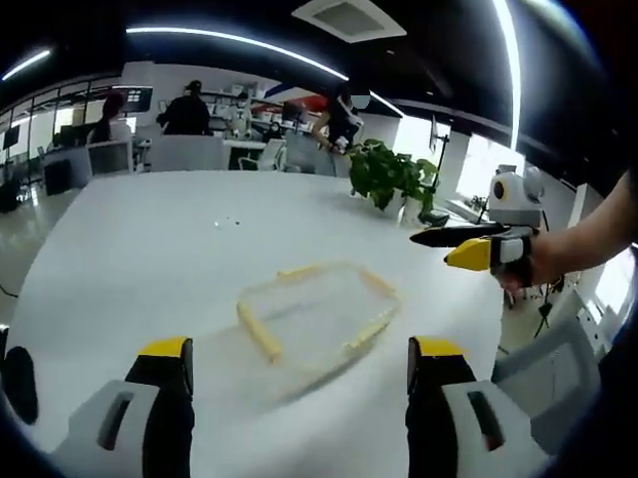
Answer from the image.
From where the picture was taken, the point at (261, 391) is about 6.7 in away.
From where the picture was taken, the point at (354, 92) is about 71.7 in away.
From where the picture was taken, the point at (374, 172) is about 30.0 in away.
